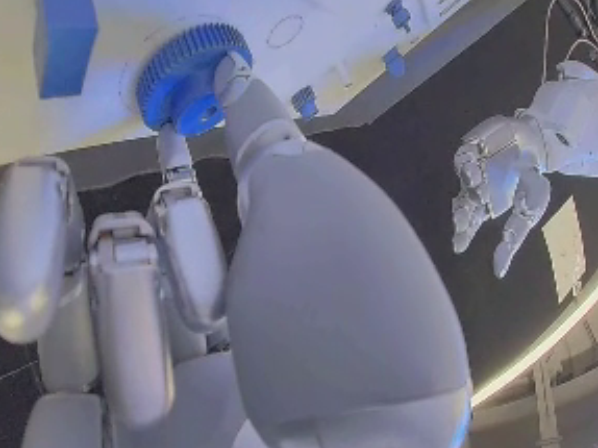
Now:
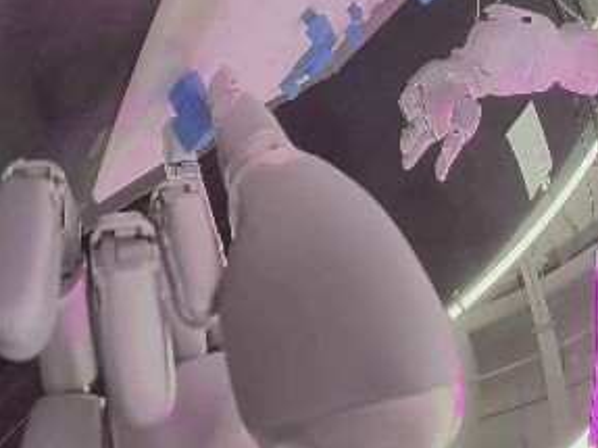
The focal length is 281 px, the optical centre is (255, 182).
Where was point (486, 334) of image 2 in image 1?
[487, 437]
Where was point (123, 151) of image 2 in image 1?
[7, 89]
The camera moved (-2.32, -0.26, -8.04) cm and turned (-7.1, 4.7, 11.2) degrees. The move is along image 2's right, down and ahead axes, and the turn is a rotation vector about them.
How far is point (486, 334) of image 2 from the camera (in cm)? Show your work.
Match in image 1: (487, 437)
Lens distortion: too large to triangulate
Depth: about 196.0 cm
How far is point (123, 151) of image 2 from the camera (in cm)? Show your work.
Match in image 1: (7, 89)
Lens distortion: too large to triangulate
Depth: about 14.2 cm
